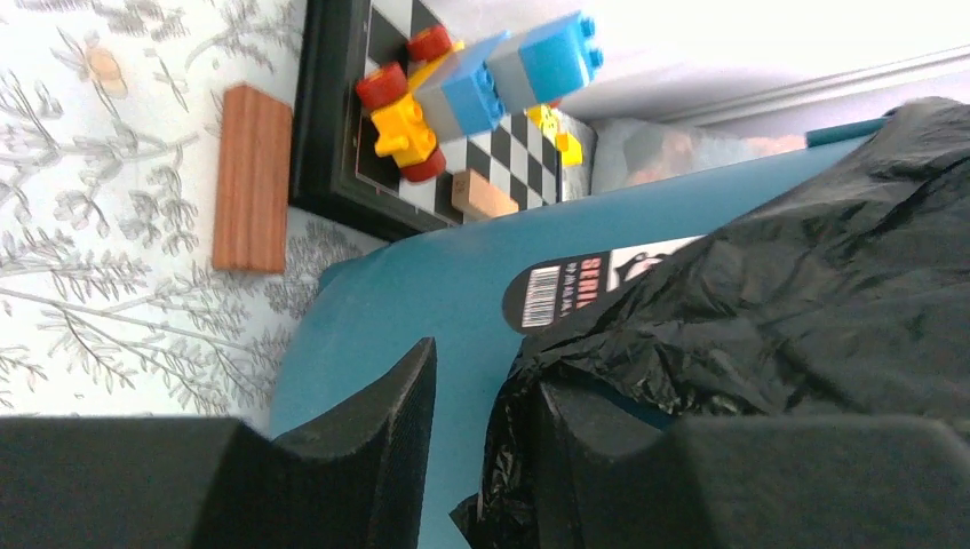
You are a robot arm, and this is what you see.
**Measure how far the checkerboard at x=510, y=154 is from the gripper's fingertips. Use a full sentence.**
The separation between the fingertips and the checkerboard at x=510, y=154 measures 12.2in.

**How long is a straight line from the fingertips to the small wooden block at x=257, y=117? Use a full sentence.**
The small wooden block at x=257, y=117 sits 6.7in from the gripper's fingertips.

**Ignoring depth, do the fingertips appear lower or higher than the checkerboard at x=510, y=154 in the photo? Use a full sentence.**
The fingertips are lower in the photo.

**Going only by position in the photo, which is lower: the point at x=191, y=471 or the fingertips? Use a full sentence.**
The point at x=191, y=471 is lower in the photo.

